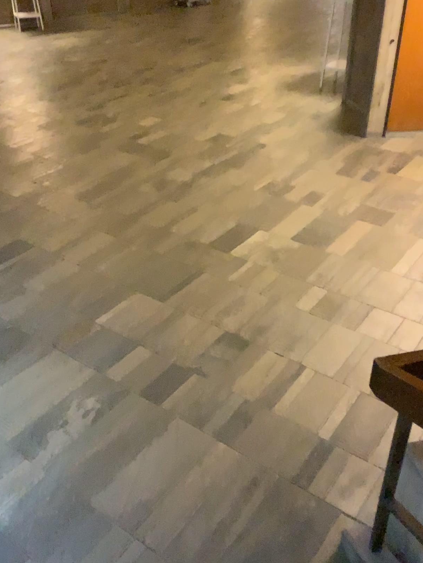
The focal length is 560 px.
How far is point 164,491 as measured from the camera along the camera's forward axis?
8.10 ft

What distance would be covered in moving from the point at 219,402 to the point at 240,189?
8.26 feet

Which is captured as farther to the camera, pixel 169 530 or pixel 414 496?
pixel 169 530

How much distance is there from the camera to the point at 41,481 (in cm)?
253

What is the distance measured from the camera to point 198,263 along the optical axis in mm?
4035

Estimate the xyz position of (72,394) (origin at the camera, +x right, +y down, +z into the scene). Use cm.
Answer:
(-74, 60, 298)

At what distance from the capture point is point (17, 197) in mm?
4967

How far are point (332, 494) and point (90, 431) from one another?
1191mm

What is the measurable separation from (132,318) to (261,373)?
3.04 ft

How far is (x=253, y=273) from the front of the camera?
12.8 feet

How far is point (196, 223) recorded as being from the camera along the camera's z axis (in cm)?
451

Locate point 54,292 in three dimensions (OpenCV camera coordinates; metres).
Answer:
(-1.05, 0.07, 3.76)

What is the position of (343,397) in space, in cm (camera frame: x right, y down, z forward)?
(69, 61, 291)

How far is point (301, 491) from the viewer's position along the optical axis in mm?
2458

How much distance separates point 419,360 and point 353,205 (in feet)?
10.5

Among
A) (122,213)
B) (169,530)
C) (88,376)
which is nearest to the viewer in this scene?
(169,530)

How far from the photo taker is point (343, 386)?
298 cm

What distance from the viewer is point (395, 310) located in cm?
353

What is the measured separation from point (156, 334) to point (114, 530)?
1.28 metres

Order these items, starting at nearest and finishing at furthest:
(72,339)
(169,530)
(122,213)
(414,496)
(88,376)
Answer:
1. (414,496)
2. (169,530)
3. (88,376)
4. (72,339)
5. (122,213)

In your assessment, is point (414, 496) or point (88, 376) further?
point (88, 376)

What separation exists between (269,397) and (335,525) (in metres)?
0.77

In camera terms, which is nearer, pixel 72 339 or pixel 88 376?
pixel 88 376
